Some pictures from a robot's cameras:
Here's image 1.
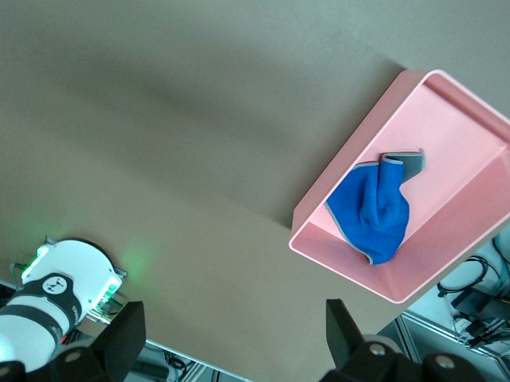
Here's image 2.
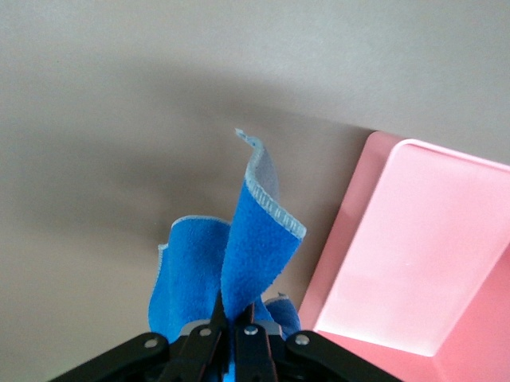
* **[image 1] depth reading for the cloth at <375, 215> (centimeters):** 53
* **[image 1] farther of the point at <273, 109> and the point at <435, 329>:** point at <435, 329>
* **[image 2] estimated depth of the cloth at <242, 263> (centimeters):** 14
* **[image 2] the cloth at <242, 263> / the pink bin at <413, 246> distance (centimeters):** 33
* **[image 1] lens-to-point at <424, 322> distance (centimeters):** 159
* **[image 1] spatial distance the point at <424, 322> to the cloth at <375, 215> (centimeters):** 141
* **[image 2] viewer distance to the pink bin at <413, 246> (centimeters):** 40
